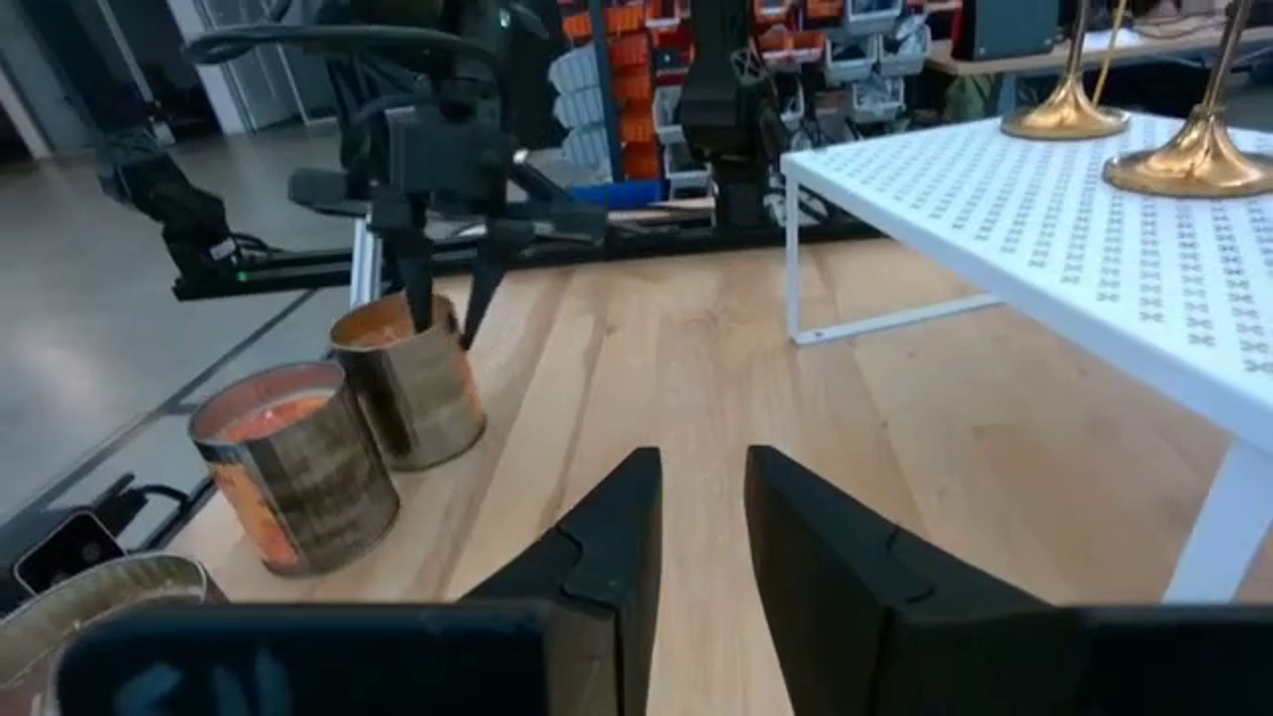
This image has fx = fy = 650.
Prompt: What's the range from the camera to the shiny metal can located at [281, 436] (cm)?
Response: around 29.8 cm

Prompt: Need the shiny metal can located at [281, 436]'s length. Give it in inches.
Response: around 4.3 in

